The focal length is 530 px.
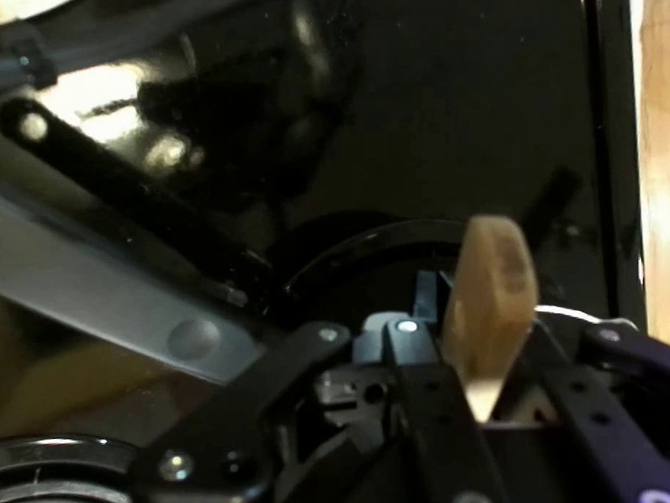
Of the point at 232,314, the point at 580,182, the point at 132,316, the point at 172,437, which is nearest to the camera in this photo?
the point at 172,437

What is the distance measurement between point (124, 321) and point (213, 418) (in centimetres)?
9.6

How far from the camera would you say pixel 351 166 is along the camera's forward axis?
11.36 inches

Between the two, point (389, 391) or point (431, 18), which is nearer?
point (389, 391)

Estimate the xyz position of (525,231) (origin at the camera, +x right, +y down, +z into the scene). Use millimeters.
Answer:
(118, -12, 327)

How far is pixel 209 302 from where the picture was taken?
195mm

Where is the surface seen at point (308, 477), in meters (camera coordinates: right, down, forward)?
(-0.005, 0.047, 0.110)

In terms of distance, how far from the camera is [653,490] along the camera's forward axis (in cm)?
7.0

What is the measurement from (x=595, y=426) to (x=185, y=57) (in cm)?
23.5

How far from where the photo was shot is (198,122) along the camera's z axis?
26.3cm

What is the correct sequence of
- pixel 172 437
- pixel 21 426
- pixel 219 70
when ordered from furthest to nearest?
pixel 21 426 > pixel 219 70 > pixel 172 437

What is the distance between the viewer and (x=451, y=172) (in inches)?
11.99

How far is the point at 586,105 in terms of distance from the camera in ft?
1.031

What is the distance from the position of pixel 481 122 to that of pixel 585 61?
72mm

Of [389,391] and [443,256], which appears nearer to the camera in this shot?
[389,391]

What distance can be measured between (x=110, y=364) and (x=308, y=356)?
206 millimetres

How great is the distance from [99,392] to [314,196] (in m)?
0.155

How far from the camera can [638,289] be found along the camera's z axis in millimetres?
356

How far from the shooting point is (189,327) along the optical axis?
19.1cm

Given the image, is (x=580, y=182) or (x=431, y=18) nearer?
(x=431, y=18)

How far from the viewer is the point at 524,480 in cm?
8.3

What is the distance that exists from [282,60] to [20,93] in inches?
4.68

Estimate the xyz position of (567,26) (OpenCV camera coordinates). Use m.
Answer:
(0.130, -0.126, 0.298)
